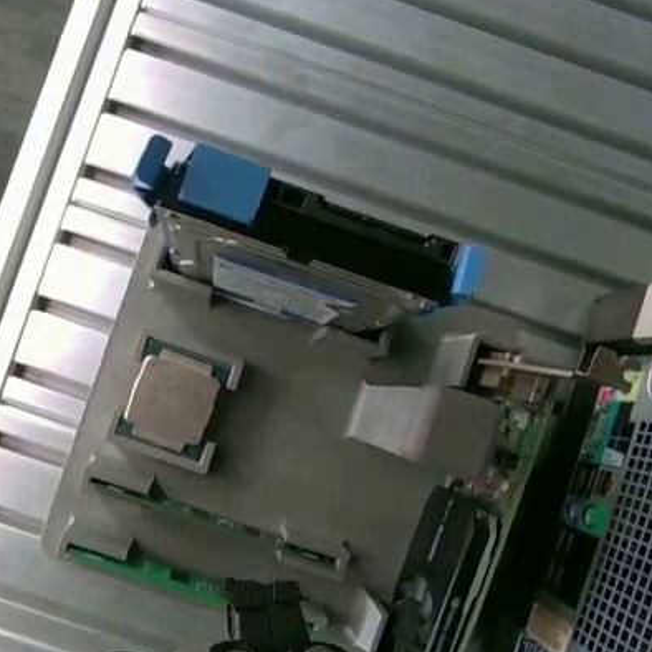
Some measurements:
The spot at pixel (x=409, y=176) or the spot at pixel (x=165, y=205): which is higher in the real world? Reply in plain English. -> Of the spot at pixel (x=409, y=176) and the spot at pixel (x=165, y=205), the spot at pixel (x=165, y=205) is higher.
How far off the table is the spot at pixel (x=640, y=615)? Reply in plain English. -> The spot at pixel (x=640, y=615) is 0.096 m above the table.
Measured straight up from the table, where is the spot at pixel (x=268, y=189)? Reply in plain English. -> The spot at pixel (x=268, y=189) is 0.156 m above the table.
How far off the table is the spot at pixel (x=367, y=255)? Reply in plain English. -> The spot at pixel (x=367, y=255) is 0.156 m above the table.
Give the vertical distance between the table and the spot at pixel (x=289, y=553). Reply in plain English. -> The spot at pixel (x=289, y=553) is 0.028 m above the table.
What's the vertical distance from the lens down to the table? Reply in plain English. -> The lens's height over the table is 0.370 m.
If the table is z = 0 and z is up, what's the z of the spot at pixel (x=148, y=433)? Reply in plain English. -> The spot at pixel (x=148, y=433) is 0.021 m above the table.
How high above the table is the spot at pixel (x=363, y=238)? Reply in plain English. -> The spot at pixel (x=363, y=238) is 0.156 m above the table.
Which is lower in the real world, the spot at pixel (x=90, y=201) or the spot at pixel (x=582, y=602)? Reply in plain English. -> The one that's lower is the spot at pixel (x=90, y=201).
